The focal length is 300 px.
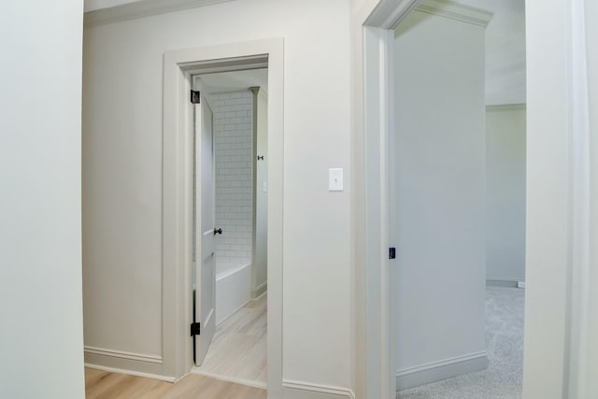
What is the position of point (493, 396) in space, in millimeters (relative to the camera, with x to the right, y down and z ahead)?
(1219, 1233, 1859)

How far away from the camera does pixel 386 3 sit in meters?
1.30

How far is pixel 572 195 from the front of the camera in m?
0.50

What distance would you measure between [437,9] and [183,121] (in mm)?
1894

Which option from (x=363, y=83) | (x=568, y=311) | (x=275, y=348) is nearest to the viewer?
(x=568, y=311)

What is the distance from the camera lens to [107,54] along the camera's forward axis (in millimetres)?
2180

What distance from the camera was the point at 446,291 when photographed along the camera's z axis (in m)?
2.07

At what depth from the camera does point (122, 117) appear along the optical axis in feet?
7.02

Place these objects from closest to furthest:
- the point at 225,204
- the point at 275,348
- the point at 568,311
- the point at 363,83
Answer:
the point at 568,311 → the point at 363,83 → the point at 275,348 → the point at 225,204

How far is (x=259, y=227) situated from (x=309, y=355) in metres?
2.22

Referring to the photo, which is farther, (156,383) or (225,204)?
(225,204)

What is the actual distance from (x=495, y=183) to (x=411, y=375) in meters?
3.53

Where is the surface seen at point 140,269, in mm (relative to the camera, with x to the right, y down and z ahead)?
(-1126, 498, 2113)

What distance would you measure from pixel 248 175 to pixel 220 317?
1729 mm

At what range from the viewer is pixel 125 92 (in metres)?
2.14

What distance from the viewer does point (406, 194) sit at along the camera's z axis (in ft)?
6.48

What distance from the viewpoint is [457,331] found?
6.87 ft

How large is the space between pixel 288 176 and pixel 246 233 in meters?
2.13

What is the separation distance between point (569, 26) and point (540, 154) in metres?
0.21

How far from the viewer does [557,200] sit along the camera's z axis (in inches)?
20.4

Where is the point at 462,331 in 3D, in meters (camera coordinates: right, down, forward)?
(1.15, 0.93, 2.10)

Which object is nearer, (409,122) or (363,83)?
(363,83)

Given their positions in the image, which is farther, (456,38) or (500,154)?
(500,154)
